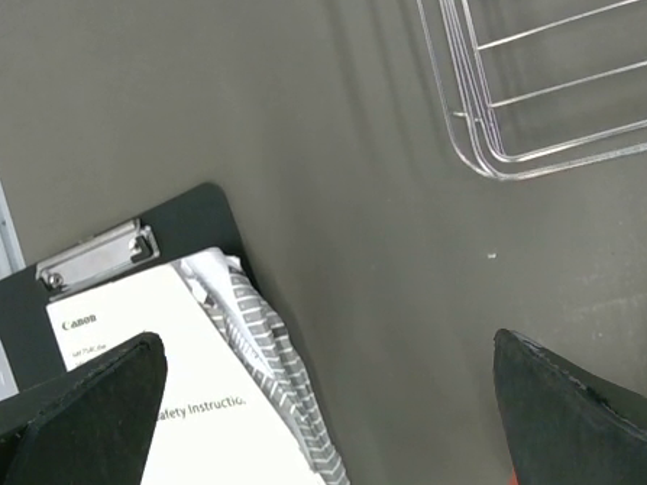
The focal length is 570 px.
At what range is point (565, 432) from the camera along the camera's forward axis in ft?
0.33

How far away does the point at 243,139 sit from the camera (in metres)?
0.35

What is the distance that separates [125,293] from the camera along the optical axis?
1.218 feet

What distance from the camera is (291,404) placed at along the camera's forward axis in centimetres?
32.4

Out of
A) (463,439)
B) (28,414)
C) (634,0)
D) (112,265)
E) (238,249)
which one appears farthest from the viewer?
(112,265)

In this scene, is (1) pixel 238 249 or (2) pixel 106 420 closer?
(2) pixel 106 420

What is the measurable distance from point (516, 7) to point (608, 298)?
0.16 meters

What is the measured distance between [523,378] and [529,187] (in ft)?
0.67

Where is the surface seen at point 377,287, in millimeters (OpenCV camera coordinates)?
(32, 27, 335)

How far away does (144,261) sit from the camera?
37.7cm

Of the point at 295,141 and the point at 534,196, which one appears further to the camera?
the point at 295,141

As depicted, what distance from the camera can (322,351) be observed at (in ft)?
1.14

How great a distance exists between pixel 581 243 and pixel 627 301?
0.04 meters

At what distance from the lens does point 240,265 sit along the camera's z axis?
33.3cm

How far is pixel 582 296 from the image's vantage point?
0.30 metres

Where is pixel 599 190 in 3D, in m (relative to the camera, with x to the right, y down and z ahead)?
(0.145, -0.027, 0.297)

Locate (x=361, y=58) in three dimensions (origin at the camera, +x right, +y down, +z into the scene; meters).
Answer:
(0.022, -0.106, 0.331)

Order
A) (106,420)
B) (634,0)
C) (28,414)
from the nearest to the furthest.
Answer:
(28,414) < (106,420) < (634,0)

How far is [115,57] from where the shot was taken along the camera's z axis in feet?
1.25

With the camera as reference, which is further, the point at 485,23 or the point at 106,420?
the point at 485,23

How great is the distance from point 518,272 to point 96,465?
0.26 meters

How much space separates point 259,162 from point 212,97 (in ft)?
0.17

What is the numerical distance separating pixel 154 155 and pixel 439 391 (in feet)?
0.77
